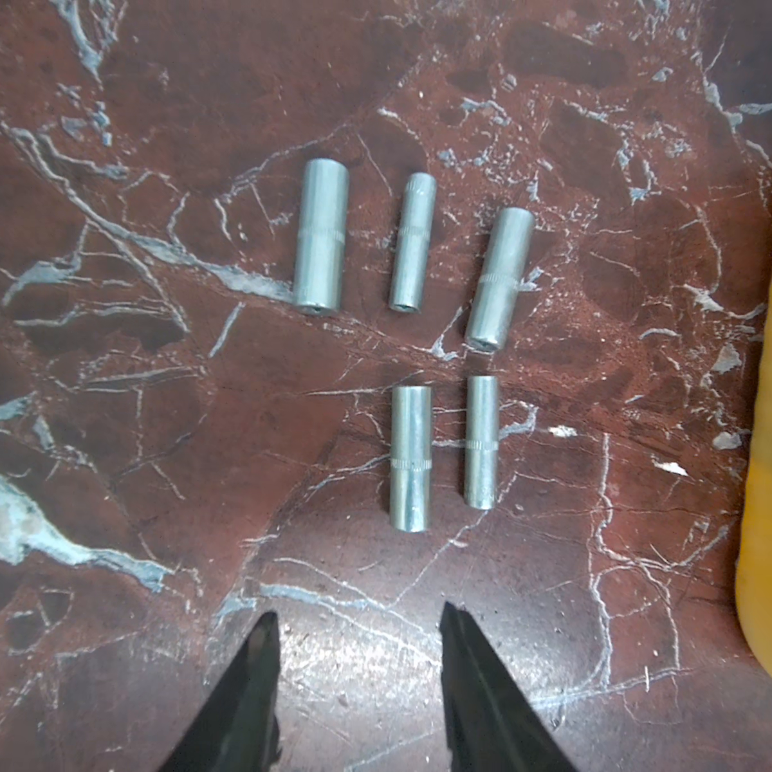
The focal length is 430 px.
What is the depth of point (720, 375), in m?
0.18
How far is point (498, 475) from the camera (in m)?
0.17
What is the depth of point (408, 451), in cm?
15.1
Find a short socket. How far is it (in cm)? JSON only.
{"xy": [323, 204], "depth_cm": 14.8}
